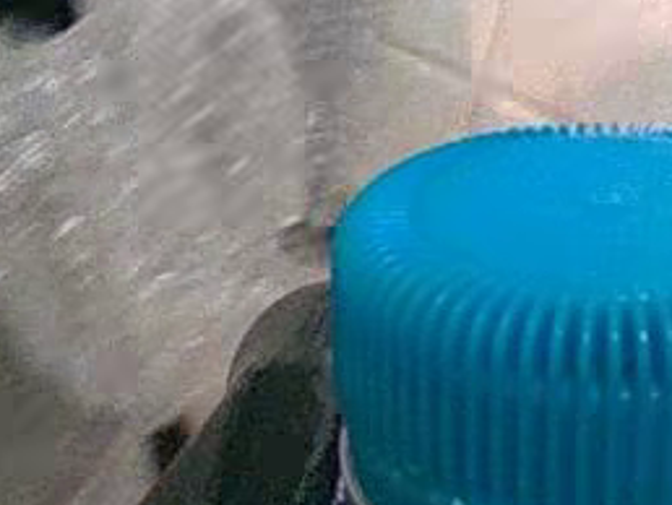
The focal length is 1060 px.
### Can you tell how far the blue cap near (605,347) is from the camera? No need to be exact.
Roughly 5 cm.

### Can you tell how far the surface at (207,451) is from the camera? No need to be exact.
Roughly 7 cm.

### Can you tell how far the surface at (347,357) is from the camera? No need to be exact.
Roughly 6 cm.

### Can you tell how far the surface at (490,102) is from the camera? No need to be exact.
Roughly 73 cm.

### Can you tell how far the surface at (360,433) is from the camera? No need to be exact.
Roughly 6 cm.

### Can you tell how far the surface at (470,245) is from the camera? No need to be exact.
Roughly 6 cm.

